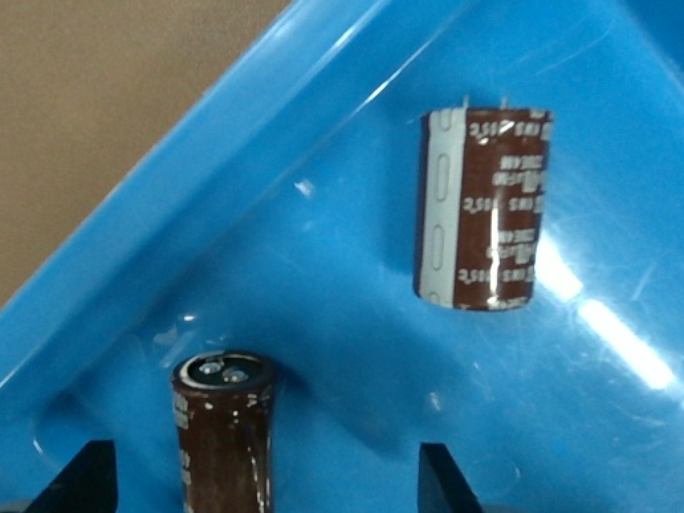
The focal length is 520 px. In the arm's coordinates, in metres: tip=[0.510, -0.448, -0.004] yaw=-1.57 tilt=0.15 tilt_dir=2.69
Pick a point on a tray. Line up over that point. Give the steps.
Tray: at (269, 151)
Where the gripper would land: (267, 470)
Gap right in the picture: about 0.006 m
Gap up in the picture: about 0.099 m
Picture right, in the arm's axes = (cos(yaw), sin(yaw)) = (cos(-1.57), sin(-1.57)) = (0.001, -1.000)
Picture up, in the arm's axes = (-sin(yaw), cos(yaw)) = (1.000, 0.001)
Move = gap right * picture right + gap up * picture up = 0.006 * (0.001, -1.000) + 0.099 * (1.000, 0.001) = (0.099, -0.006) m
Target = tip + move = (0.510, -0.448) + (0.099, -0.006) = (0.609, -0.454) m
Distance to move = sqrt(0.099^2 + (-0.006)^2) = 0.099 m
Already lined up (within 0.02 m)? 0.099 >= 0.02, so no
